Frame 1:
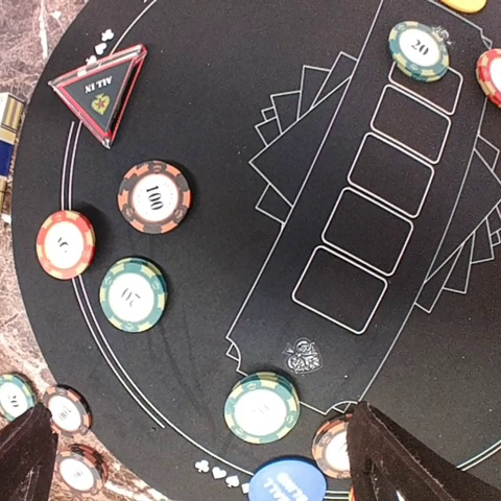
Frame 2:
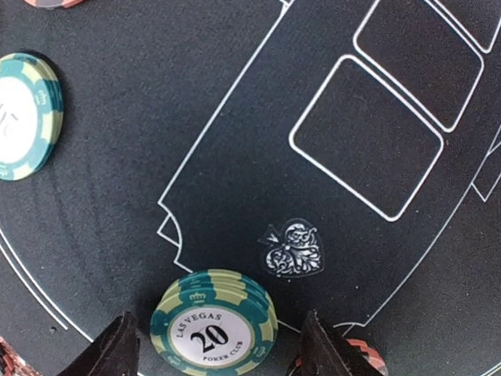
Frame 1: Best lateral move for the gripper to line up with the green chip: left.
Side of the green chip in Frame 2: left.
